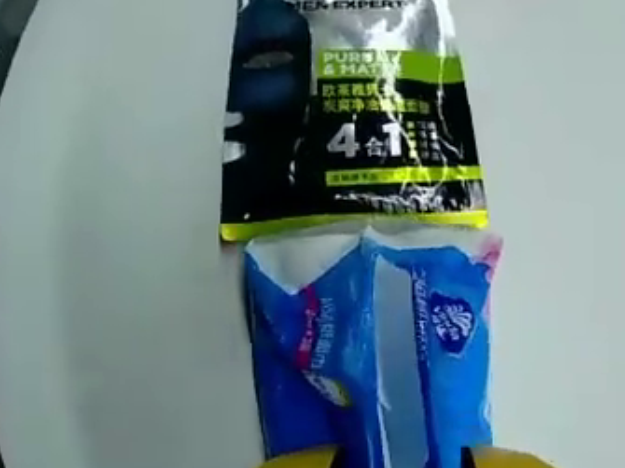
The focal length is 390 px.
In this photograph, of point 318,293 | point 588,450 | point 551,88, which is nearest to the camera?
point 318,293

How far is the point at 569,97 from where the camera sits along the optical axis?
18.5cm

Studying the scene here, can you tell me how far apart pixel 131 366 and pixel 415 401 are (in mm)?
131

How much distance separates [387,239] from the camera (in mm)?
122

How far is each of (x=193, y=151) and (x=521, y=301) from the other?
0.172 meters

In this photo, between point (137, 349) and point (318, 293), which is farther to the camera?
point (137, 349)

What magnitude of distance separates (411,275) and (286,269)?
0.146 ft

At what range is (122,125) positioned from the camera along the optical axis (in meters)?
0.187

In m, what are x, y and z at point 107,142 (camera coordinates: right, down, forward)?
(-0.111, -0.050, 0.185)

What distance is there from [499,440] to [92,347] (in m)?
0.202

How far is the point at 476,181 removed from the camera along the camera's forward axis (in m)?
0.174

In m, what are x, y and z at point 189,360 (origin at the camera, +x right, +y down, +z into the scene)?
(-0.057, 0.054, 0.163)

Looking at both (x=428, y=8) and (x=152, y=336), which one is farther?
(x=428, y=8)

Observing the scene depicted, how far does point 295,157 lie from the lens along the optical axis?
0.577 ft

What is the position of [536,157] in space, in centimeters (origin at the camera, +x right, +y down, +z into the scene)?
(11.3, -4.3, 17.8)

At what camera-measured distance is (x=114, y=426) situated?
158 millimetres

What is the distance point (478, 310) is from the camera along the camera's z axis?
114 millimetres

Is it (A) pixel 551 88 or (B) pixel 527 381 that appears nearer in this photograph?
(B) pixel 527 381

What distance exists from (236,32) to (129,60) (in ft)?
0.211

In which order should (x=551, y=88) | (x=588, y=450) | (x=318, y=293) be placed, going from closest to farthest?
(x=318, y=293) → (x=588, y=450) → (x=551, y=88)

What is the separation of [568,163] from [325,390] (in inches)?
6.75

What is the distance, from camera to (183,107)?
187mm

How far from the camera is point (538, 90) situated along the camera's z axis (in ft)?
0.610
